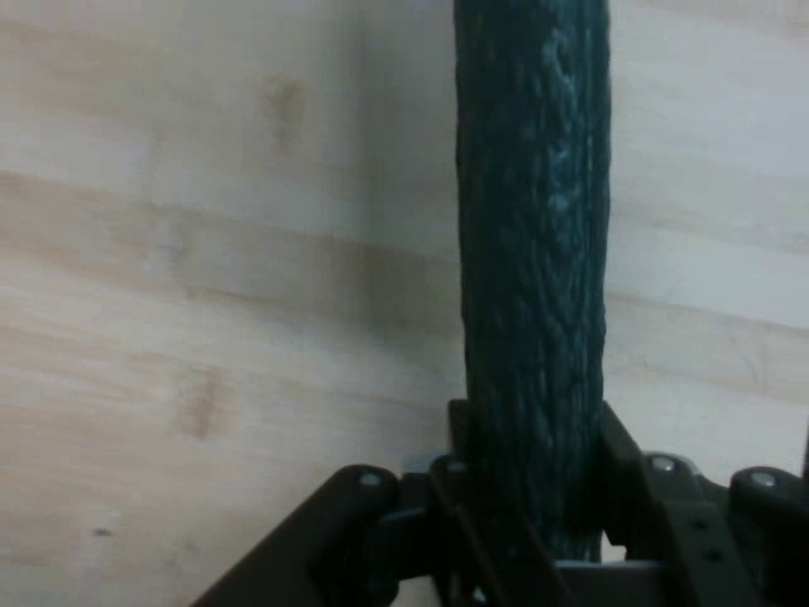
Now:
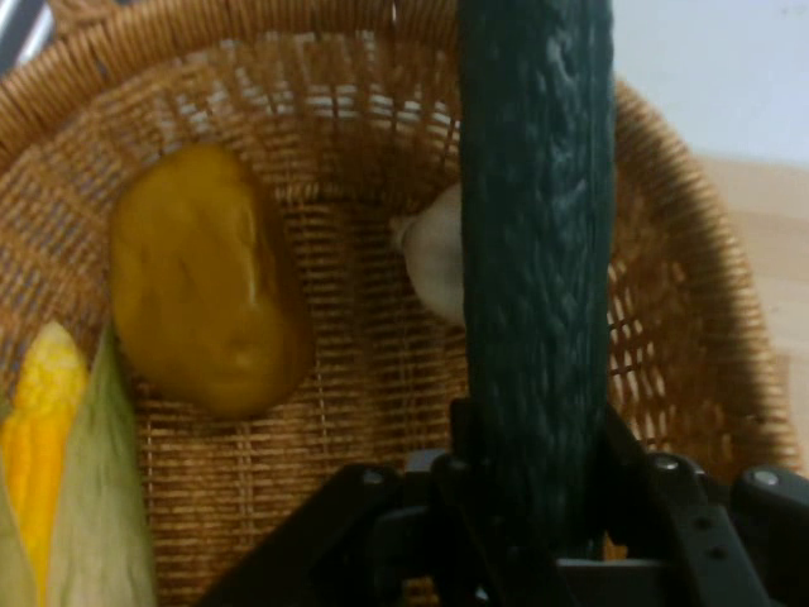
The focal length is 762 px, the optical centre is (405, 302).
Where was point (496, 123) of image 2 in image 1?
moved
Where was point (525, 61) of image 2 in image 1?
moved
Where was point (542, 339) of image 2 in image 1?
moved
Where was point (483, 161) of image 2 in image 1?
moved
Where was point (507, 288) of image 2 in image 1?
moved
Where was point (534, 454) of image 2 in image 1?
moved
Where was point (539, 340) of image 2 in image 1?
moved
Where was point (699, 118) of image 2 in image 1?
out of view
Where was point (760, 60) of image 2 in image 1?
out of view
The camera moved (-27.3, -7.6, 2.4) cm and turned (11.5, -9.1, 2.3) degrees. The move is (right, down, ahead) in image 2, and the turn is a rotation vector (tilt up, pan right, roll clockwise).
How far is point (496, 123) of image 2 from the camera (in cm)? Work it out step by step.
Match in image 1: it moved, so can't triangulate
Estimated depth ≈ 12.7 cm
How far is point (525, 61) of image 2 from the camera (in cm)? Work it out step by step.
Match in image 1: it moved, so can't triangulate
Estimated depth ≈ 12.4 cm
